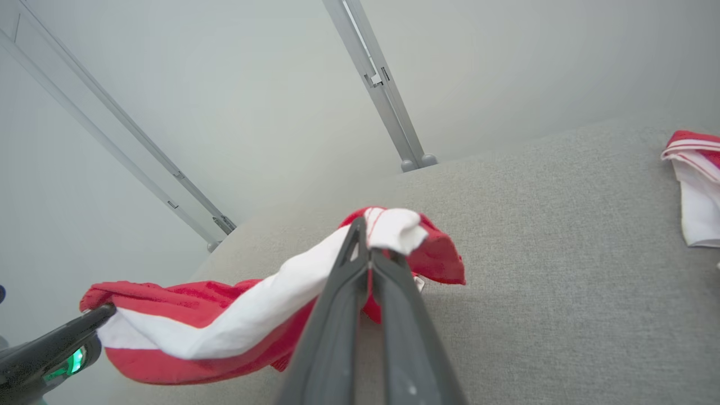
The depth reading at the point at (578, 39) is 20.3 in.
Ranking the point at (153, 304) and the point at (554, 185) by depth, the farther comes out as the point at (554, 185).
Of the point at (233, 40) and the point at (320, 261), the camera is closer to the point at (320, 261).
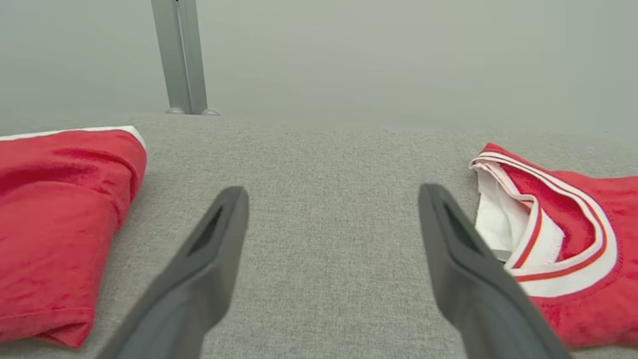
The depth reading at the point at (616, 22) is 26.0 in.
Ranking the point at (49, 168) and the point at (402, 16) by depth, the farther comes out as the point at (402, 16).
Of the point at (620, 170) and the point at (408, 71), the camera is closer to the point at (620, 170).
